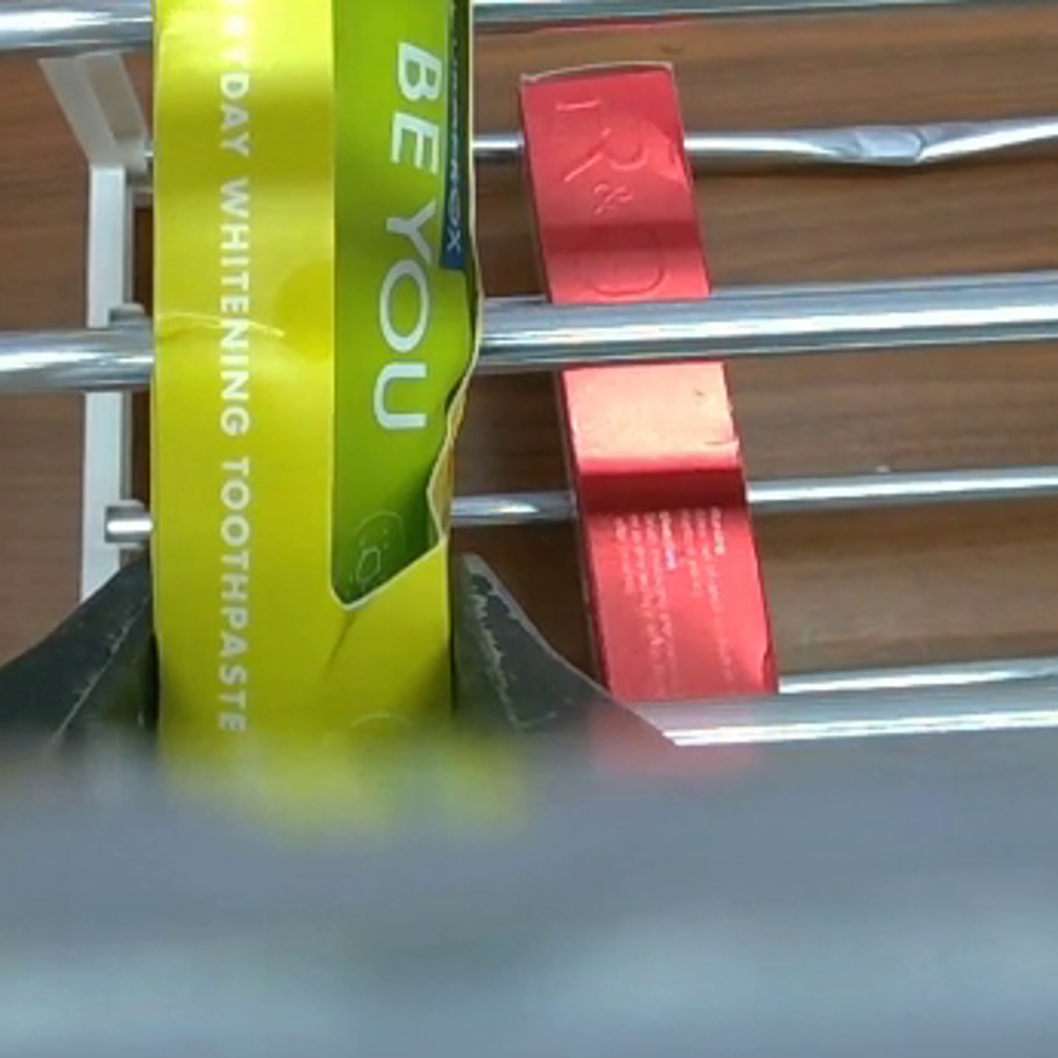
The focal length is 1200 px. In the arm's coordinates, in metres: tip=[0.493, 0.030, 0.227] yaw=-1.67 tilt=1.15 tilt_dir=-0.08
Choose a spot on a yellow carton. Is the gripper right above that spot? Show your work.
Yellow carton: at (305, 243)
Spot straight below the gripper: (318, 572)
Error right in the image ≈ 0.003 m
Error up in the image ≈ 0.023 m
Image right, in the arm's axes = (cos(yaw), sin(yaw)) = (cos(-1.67), sin(-1.67)) = (-0.099, -0.995)
Image up, in the arm's axes = (-sin(yaw), cos(yaw)) = (0.995, -0.099)
Move = error right × image right + error up × image up = 0.003 × (-0.099, -0.995) + 0.023 × (0.995, -0.099) = (0.023, -0.005) m
New position = tip + move = (0.493, 0.030) + (0.023, -0.005) = (0.516, 0.025) m
Length of the move = √(0.023² + (-0.005)²) = 0.024 m
Lined up (within 0.02 m)? 0.024 ≥ 0.02, so no
